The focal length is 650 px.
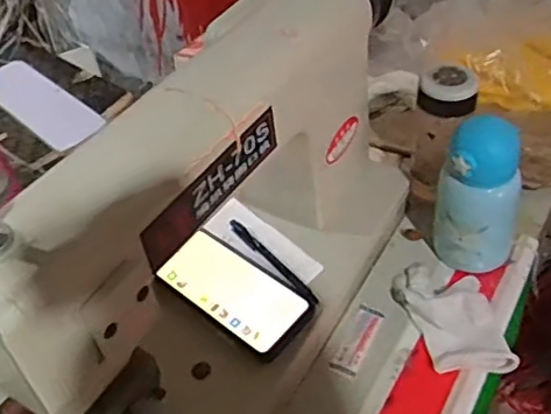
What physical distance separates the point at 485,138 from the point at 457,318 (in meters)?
0.181

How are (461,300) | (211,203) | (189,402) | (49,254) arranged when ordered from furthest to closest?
1. (461,300)
2. (189,402)
3. (211,203)
4. (49,254)

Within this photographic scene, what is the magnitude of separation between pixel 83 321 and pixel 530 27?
848 millimetres

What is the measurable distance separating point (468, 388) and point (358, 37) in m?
0.362

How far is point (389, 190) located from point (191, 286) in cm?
25.0

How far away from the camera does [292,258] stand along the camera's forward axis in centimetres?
68.6

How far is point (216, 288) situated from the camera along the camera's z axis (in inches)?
25.91

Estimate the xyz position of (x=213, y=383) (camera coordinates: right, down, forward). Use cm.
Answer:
(-5.7, 16.1, 60.5)

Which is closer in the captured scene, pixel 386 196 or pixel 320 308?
pixel 320 308

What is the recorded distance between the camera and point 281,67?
0.664 metres

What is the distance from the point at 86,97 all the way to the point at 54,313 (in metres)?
1.225

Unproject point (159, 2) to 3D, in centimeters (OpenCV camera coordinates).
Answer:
(-22.4, -39.2, 122.5)

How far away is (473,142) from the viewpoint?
61.6 cm

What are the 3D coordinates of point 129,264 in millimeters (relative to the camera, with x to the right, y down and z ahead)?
(-99, 39, 441)

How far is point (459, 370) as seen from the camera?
2.052ft

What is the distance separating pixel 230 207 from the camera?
2.406 ft

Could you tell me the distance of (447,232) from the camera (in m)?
0.703

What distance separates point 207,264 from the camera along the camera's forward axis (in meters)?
0.683

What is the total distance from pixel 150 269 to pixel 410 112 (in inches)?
20.59

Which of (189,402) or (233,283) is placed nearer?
(189,402)

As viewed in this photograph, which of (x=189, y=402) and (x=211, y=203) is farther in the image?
(x=189, y=402)

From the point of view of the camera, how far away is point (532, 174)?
80.8cm

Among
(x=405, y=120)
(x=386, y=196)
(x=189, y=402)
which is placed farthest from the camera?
(x=405, y=120)
